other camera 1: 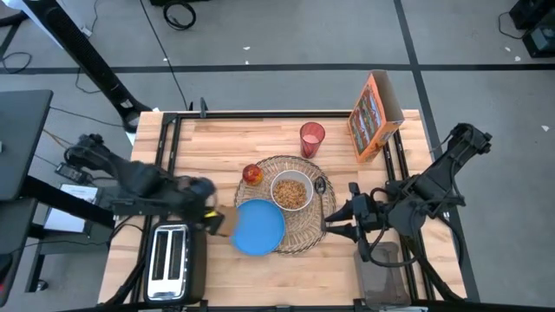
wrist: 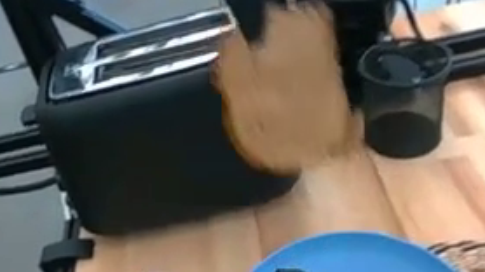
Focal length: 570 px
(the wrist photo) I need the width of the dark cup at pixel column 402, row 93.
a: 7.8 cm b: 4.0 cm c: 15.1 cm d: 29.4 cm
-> a
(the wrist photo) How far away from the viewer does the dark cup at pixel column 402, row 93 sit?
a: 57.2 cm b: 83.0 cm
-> a
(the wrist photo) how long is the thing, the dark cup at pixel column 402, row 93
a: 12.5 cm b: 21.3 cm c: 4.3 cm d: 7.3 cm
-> a
